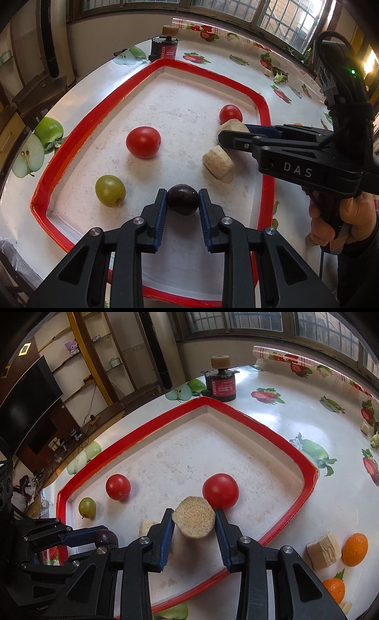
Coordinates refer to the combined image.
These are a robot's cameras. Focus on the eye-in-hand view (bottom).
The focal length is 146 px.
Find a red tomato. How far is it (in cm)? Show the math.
Position in the image: (220, 491)
Opposite edges: (209, 477), (233, 505)
Size in pixels = √((233 - 209)² + (505 - 477)²) = 37 px
Physical size ≈ 3.2 cm
Distance from the camera = focal length · physical size / size in pixels = 146 · 3.2 / 37 = 12.6 cm
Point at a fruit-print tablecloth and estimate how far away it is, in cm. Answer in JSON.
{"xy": [272, 411], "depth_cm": 21.2}
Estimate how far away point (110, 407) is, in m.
1.548
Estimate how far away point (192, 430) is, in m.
0.212
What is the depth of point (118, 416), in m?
1.407
